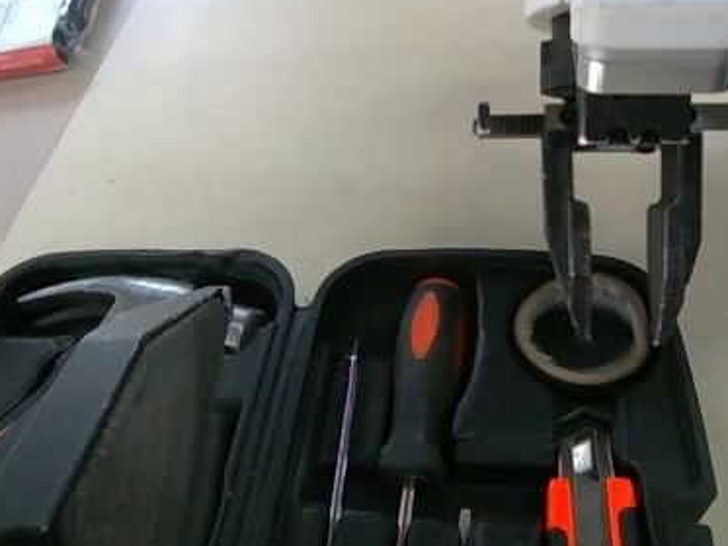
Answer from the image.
**How far does the camera sit from the surface at 330,168? (in centimeters)**
Approximately 38.9 centimeters

**Of the two, the surface at 172,231 and the surface at 551,24, which one is farther back?**
The surface at 172,231

**Give me the depth of the surface at 514,400. (in centimeters)**
Approximately 26.4 centimeters

**Distance from the surface at 172,231 to the surface at 106,468? (in centimeters)**
Approximately 32.3 centimeters

**How far are the surface at 330,168 and the surface at 514,400 from each other? (in centimeters)**
Approximately 17.2 centimeters

